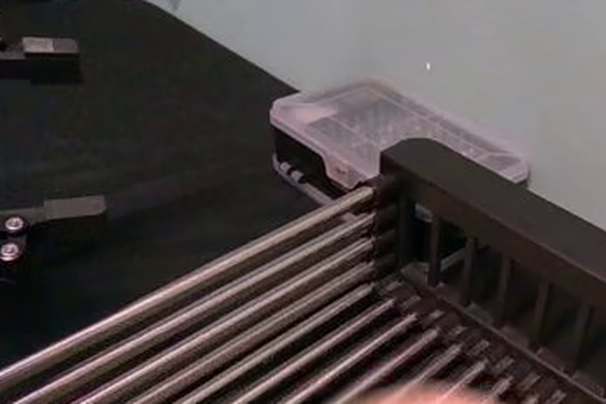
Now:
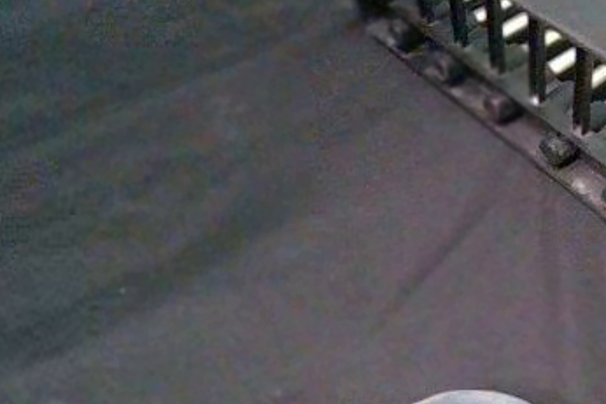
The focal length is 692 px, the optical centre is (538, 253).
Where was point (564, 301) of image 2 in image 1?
out of view
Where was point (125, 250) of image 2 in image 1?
out of view
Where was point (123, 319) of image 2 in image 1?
out of view
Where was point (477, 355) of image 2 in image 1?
out of view
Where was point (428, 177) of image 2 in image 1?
out of view
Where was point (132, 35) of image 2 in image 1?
out of view
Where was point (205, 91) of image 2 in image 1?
out of view
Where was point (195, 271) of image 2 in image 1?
out of view
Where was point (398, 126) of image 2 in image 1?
out of view
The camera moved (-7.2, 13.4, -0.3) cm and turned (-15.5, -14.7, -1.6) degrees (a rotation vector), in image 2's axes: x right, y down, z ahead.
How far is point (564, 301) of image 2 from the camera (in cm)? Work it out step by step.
Same point in image 1: out of view, so can't triangulate
Depth ≈ 22.8 cm
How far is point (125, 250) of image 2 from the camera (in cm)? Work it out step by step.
Same point in image 1: out of view, so can't triangulate
Depth ≈ 24.7 cm
